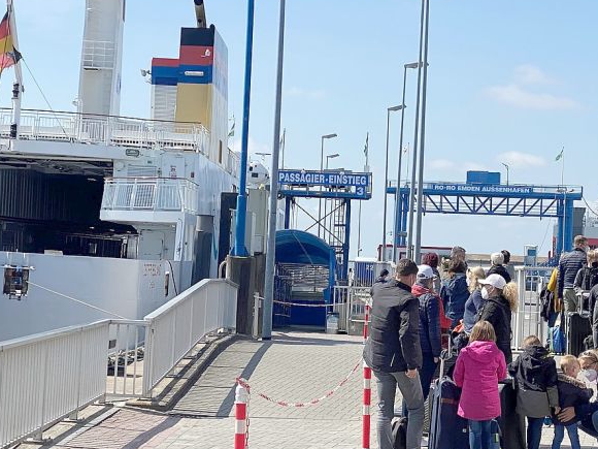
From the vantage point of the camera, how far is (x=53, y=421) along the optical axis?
10.4 meters

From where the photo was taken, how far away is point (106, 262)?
23365mm

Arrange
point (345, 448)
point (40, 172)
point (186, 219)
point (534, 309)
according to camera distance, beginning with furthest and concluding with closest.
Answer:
1. point (40, 172)
2. point (186, 219)
3. point (534, 309)
4. point (345, 448)

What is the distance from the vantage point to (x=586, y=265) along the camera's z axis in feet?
52.9

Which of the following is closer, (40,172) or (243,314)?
(243,314)

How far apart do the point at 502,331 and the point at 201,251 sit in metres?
21.2

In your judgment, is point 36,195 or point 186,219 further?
point 36,195

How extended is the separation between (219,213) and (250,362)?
18.7m

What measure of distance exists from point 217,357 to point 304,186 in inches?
1039

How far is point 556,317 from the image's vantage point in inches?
688

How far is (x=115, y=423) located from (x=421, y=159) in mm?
24789

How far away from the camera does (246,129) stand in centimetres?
2444

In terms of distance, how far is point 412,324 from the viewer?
904 cm

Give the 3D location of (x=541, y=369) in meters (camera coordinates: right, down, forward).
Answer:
(2.09, 1.24, 9.72)

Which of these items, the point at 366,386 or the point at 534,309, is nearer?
the point at 366,386

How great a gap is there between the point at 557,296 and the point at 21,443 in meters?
9.44

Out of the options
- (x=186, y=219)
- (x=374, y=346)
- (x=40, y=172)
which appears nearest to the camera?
(x=374, y=346)

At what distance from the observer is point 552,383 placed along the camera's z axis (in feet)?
31.8

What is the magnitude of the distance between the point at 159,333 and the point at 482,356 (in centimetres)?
543

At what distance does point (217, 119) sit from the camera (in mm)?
36709

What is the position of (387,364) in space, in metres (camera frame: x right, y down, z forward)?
(0.71, 1.13, 9.18)

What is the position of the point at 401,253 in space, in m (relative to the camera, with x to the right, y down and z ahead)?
(5.16, 1.45, 57.20)

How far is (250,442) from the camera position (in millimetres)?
11355
